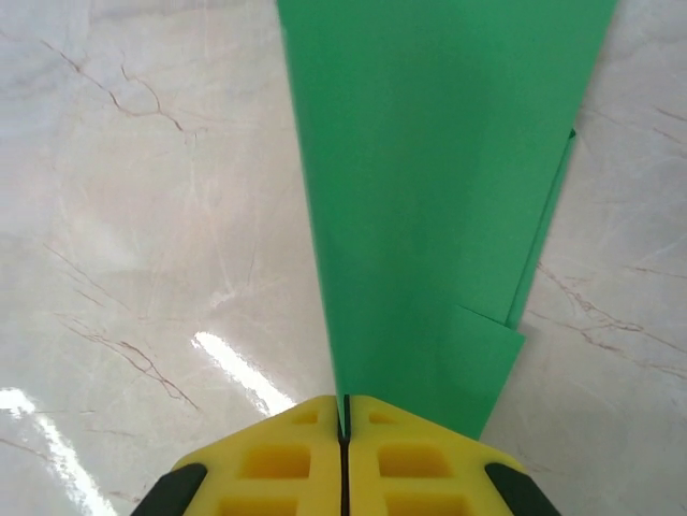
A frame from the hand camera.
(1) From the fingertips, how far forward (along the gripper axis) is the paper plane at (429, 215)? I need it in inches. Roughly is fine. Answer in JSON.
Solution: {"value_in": 1}
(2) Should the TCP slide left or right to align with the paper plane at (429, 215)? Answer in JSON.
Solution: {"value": "right"}
